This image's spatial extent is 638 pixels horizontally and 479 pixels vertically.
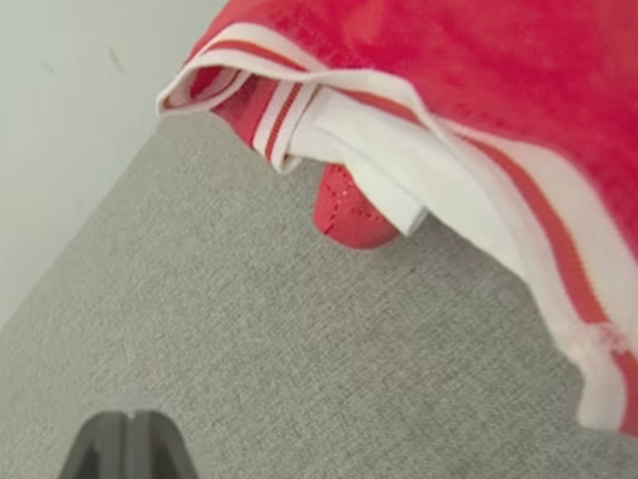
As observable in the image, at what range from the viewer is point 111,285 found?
13.19 inches

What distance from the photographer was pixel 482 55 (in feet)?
0.505

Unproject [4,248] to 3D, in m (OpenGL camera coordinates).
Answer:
(-0.249, -0.005, -0.606)

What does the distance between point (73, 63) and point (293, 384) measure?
0.404 metres

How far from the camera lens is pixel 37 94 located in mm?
554

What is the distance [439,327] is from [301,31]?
7.5 centimetres

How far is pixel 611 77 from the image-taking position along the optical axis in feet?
0.444

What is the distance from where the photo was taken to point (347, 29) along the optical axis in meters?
0.177

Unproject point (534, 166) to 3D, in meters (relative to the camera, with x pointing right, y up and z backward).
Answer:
(0.032, 0.010, -0.133)

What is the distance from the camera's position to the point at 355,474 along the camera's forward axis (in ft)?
0.623

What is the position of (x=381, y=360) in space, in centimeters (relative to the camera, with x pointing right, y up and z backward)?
(1.5, -3.1, -20.3)

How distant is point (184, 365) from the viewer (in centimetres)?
26.0

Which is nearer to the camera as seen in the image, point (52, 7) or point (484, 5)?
point (484, 5)

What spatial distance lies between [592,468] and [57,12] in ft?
1.567

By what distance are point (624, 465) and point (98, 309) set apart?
0.232 metres

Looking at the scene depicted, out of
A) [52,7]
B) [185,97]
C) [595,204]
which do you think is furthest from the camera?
[52,7]

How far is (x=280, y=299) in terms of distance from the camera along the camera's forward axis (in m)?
0.241

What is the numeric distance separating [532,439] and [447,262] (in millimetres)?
52

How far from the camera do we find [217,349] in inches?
9.88

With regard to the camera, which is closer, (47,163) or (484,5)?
(484,5)

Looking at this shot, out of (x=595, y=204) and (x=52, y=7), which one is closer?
(x=595, y=204)

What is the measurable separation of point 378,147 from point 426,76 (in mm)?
18

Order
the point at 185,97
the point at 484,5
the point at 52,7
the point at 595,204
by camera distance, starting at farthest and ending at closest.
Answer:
the point at 52,7, the point at 185,97, the point at 484,5, the point at 595,204
